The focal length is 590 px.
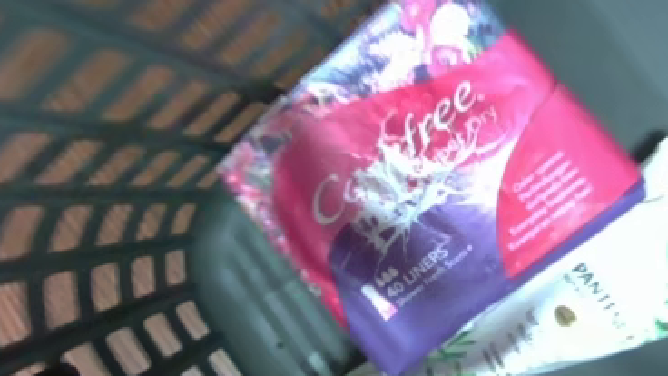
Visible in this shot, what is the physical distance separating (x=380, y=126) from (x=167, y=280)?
0.139 m

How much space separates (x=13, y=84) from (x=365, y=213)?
12.5cm

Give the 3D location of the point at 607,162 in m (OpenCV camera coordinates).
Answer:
(0.104, -0.010, 0.217)

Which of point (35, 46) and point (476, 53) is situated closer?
point (35, 46)

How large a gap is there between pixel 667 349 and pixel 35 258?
0.883 feet

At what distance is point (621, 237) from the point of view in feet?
0.761

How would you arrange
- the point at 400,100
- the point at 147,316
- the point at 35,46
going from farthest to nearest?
the point at 147,316 > the point at 400,100 > the point at 35,46

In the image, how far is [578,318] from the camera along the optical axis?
23.0 cm

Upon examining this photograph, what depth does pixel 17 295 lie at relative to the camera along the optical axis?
0.223 m

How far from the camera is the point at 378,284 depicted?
0.773 feet

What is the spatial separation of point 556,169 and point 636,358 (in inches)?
4.41

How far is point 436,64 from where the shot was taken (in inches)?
8.73

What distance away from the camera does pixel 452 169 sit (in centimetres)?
22.1

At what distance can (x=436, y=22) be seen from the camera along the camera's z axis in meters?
0.221

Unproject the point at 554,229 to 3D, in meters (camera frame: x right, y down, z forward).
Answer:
(0.084, 0.016, 0.219)

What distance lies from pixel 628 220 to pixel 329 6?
14.8cm

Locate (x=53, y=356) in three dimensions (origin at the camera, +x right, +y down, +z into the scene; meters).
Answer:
(-0.105, 0.064, 0.230)

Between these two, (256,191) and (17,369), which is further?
(256,191)

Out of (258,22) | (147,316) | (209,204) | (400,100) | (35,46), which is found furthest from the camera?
(209,204)

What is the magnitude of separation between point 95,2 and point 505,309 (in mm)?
184

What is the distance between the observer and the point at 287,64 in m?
0.245

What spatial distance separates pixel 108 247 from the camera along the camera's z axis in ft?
0.858

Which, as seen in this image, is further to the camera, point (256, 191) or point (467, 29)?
point (256, 191)
